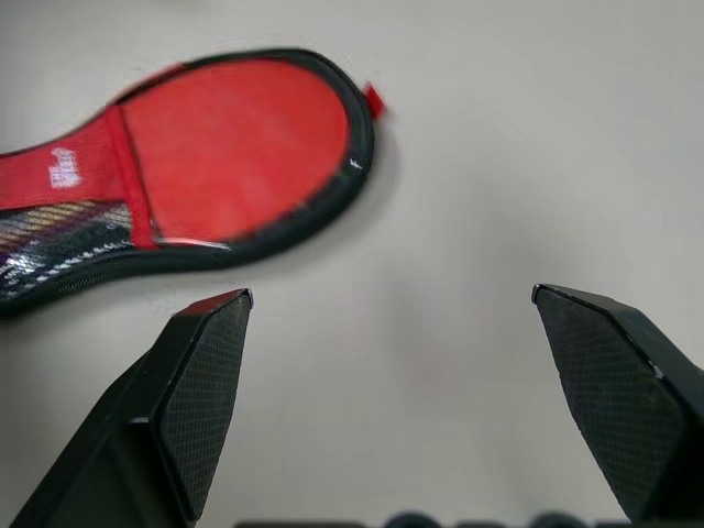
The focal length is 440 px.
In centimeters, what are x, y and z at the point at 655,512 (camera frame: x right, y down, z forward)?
(4.6, 3.7, 6.4)

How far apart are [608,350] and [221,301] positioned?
72mm

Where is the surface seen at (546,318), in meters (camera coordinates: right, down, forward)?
(0.047, 0.013, 0.101)

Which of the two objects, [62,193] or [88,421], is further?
[62,193]

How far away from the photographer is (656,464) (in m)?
0.063

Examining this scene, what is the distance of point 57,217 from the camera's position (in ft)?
0.763

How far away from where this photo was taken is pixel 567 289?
9.6cm

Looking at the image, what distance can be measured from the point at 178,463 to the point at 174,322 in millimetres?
24

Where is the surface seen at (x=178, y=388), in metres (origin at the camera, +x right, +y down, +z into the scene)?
(-0.025, 0.018, 0.063)

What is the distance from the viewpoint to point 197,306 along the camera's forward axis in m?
0.088

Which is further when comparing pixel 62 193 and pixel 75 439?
pixel 62 193

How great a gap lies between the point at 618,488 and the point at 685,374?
0.079 feet

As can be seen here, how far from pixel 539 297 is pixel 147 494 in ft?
0.296

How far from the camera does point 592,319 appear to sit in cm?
8.0

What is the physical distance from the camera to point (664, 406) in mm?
61

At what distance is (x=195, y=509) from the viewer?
68 millimetres

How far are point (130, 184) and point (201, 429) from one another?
208 mm

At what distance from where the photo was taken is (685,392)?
2.36 inches

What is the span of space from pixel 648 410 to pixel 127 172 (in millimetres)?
257

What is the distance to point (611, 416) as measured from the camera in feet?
0.241
